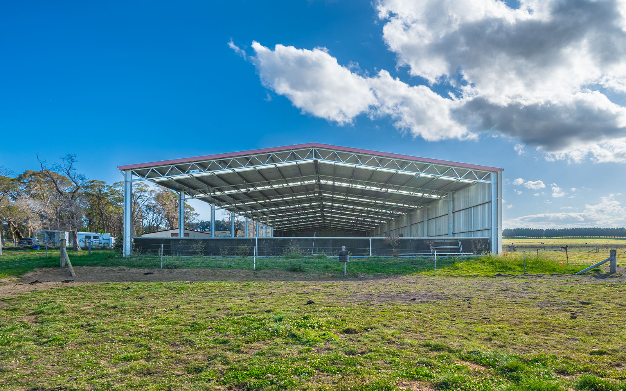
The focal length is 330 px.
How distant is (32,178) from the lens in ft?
164

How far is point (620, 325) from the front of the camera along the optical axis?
6457mm

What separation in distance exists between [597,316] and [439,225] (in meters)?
28.3

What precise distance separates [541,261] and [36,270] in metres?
24.9

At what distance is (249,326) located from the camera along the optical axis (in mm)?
6484

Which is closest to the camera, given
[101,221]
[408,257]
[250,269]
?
[250,269]

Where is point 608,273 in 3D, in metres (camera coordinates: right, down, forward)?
(13.36, 3.53, 15.09)

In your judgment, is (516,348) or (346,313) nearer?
(516,348)

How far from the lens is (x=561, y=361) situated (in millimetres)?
4695

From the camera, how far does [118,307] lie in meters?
8.34

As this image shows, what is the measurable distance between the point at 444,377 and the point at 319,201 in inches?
1661

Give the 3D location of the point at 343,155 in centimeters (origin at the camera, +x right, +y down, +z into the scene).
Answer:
(226, -296, 2484)

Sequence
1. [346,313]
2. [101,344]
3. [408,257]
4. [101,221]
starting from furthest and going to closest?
[101,221], [408,257], [346,313], [101,344]

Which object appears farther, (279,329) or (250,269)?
(250,269)

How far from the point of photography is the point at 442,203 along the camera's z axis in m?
34.1

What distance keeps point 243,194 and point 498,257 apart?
25397 mm

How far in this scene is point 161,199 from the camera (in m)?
58.1

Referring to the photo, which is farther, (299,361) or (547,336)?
(547,336)

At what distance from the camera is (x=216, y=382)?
4.24 metres

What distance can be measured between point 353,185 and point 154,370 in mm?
29652

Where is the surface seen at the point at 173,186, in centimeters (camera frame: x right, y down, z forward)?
(-1278, -80, 3045)

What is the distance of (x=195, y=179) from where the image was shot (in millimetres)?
29000

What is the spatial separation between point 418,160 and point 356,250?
7786mm
